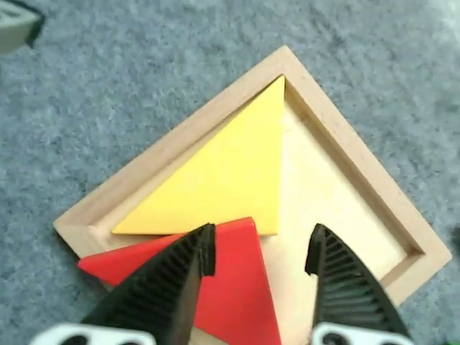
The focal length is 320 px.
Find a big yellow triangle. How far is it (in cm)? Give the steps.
Pixel: (231, 179)
Edge pixels: (196, 152), (271, 234)
Apparent span = sqrt((271 - 196)^2 + (234 - 152)^2) = 111 px
Actual span ≈ 4.7 cm
Depth = focal length * actual span / apparent span = 320 * 4.7 / 111 = 13.5 cm
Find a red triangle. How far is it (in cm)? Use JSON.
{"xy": [236, 294], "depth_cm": 13.2}
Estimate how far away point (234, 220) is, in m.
0.134
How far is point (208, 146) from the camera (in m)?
0.135
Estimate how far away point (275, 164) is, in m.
0.137
